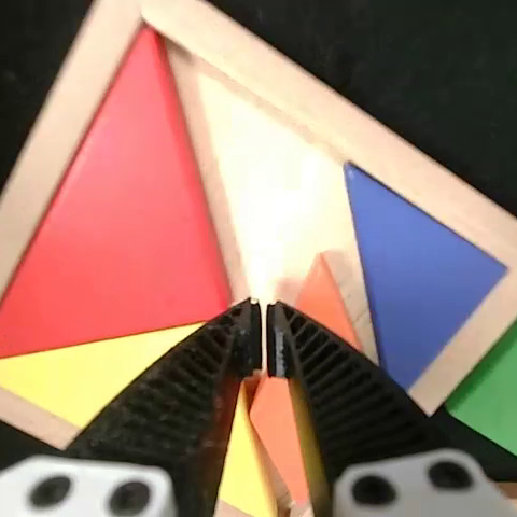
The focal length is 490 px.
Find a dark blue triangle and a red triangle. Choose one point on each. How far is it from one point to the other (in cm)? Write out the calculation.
Dark blue triangle: at (414, 270), depth ≈ 12.6 cm
Red triangle: at (119, 238), depth ≈ 12.4 cm
Offset in the image plane ≈ 7.6 cm
Depth offset = 12.6 - 12.4 = 0.2 cm
Total distance = √(offset in the image plane² + depth offset²) = √(7.6² + 0.2²) = 7.6 cm
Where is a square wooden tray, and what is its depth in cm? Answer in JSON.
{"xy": [446, 194], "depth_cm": 11.9}
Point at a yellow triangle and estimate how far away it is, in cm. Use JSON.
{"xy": [75, 372], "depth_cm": 13.6}
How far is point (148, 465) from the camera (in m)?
0.080
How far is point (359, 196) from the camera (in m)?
0.120
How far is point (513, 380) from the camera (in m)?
0.136
